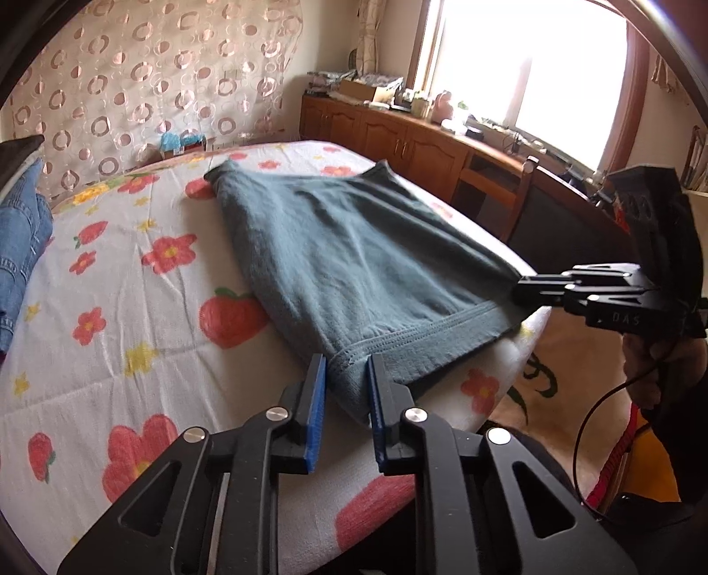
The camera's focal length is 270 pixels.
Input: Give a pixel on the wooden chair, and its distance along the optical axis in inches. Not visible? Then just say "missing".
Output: 560,217, 20.0 inches
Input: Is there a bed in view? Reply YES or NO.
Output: YES.
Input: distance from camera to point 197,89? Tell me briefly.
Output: The distance from the camera to point 197,89 is 46.1 inches.
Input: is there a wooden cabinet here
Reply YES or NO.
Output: YES.
